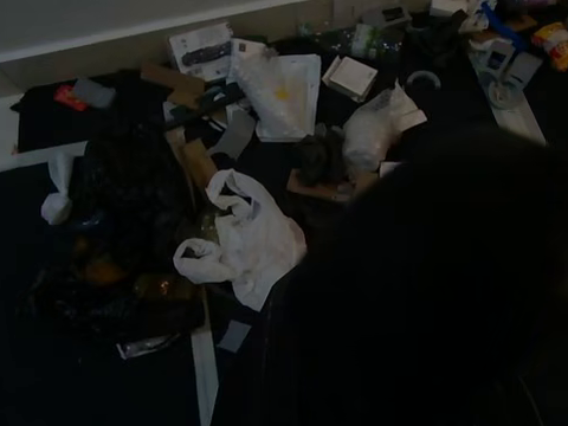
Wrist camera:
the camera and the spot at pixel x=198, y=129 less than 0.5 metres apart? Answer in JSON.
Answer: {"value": false}
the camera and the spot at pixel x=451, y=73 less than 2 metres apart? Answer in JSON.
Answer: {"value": true}
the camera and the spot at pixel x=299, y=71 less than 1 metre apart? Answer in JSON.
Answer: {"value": true}
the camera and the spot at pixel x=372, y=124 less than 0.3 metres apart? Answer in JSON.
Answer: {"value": false}
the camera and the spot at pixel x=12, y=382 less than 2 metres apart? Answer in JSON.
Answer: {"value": true}
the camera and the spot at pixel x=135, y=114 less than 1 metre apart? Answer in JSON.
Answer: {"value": true}
